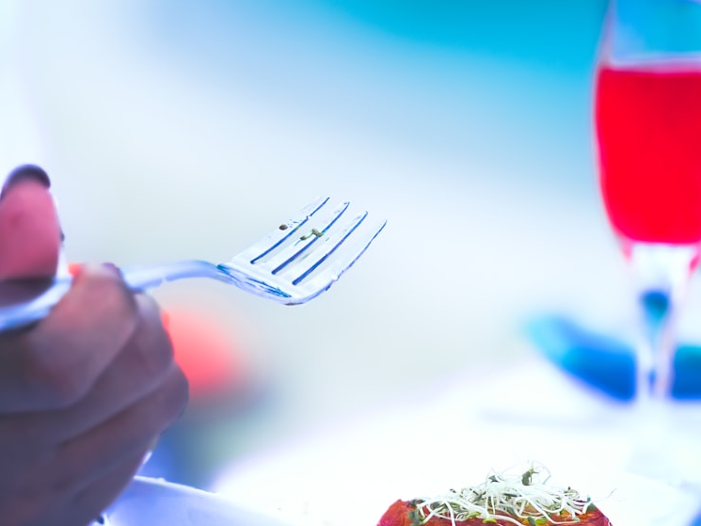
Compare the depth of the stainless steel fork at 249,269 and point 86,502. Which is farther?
The stainless steel fork at 249,269.

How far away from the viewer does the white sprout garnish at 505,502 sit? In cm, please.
51.0 cm.

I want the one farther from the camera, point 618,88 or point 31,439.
Point 618,88.

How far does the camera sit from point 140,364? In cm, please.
38.7 cm.

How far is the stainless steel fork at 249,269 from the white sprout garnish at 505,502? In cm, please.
12.7 cm.

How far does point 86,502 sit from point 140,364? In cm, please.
4.2 cm.

